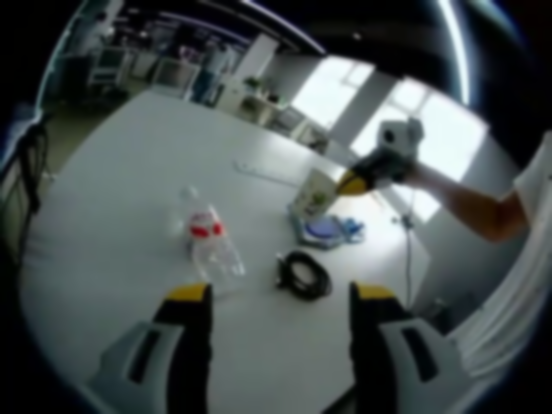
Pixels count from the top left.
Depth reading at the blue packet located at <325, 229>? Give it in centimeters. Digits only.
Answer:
48.9
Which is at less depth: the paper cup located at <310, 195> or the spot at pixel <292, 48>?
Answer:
paper cup located at <310, 195>
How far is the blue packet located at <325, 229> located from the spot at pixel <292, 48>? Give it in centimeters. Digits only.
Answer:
625.9
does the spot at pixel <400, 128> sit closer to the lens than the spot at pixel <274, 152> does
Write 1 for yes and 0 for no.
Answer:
1
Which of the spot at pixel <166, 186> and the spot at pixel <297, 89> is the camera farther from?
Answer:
spot at pixel <297, 89>
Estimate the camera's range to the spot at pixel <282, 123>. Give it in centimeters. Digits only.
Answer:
266.3
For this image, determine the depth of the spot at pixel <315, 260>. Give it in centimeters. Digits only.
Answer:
38.8
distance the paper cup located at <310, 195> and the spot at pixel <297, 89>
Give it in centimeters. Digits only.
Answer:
489.7
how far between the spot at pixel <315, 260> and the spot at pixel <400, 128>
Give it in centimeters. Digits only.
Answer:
31.8
